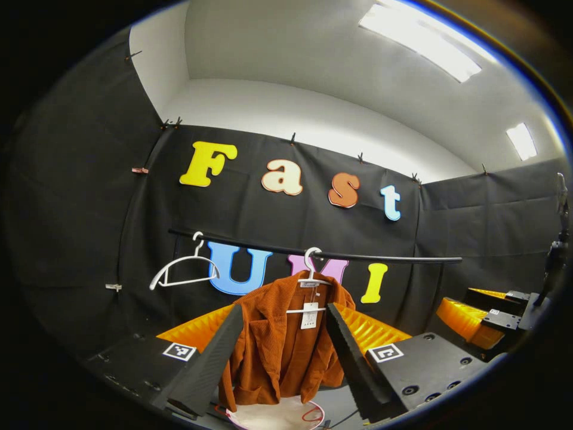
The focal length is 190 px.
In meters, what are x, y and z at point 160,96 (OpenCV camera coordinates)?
(-1.442, -1.558, 1.400)

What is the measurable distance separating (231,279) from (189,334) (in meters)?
0.84

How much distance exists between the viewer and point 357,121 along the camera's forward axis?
6.278 ft

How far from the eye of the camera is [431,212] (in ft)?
3.09

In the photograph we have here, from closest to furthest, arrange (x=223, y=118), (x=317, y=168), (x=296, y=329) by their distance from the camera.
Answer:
(x=296, y=329), (x=317, y=168), (x=223, y=118)

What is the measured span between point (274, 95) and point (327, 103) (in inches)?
25.38

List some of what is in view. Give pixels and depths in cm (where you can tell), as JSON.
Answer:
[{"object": "empty white hanger", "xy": [182, 272]}, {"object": "rust-orange corduroy jacket", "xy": [278, 346], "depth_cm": 32.9}, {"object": "black rail", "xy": [382, 258]}, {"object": "white laundry hamper", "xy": [278, 415]}]

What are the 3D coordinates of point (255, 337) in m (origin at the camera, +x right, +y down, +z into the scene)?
(-0.069, 0.307, 0.336)

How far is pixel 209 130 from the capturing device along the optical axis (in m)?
1.07

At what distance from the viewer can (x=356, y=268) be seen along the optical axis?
95.6 centimetres

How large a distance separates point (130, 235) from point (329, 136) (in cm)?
199.8

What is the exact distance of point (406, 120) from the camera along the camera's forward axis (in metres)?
1.94

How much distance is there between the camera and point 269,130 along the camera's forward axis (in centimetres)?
175.9

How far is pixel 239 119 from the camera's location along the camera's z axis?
5.651ft

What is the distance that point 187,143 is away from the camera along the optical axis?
39.48 inches

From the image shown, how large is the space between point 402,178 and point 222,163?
1.15m

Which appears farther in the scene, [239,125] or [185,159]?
[239,125]
